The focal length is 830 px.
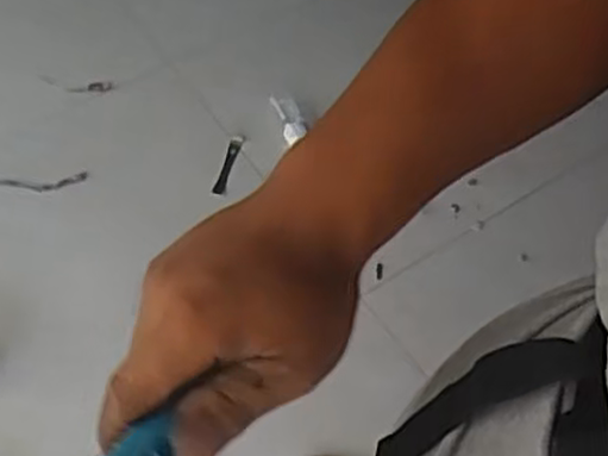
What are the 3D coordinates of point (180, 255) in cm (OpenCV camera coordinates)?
(-5.8, 1.2, 38.3)

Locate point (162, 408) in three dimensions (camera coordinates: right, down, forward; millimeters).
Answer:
(-62, 77, 360)

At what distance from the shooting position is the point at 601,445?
0.339m

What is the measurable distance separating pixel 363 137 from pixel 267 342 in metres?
0.112

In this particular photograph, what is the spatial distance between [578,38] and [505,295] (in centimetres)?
144.0

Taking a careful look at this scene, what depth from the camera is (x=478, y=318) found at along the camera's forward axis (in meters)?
1.814

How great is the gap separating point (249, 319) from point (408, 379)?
147.7 cm

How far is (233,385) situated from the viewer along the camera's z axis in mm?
357

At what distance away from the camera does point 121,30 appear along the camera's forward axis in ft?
6.463

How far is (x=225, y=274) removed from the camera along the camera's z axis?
36.4 cm

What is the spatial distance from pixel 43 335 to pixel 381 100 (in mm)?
1311

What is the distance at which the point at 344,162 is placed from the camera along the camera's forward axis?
40.6 centimetres

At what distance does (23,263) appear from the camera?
1.638 metres

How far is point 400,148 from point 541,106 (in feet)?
0.305

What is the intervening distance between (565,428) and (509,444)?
0.026m

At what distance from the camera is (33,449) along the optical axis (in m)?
1.493

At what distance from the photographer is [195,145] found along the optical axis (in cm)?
184.0

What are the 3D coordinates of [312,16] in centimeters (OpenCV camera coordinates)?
(1.8, -55.2, 213.2)
